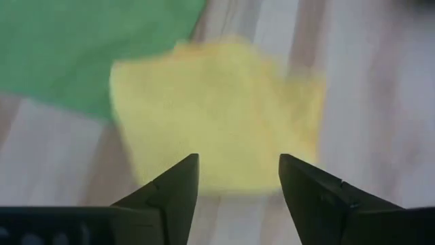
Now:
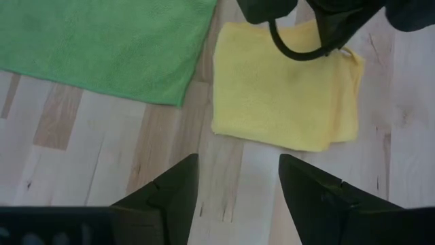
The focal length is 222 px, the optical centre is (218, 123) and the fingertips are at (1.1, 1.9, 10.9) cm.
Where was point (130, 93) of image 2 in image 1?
[83, 107]
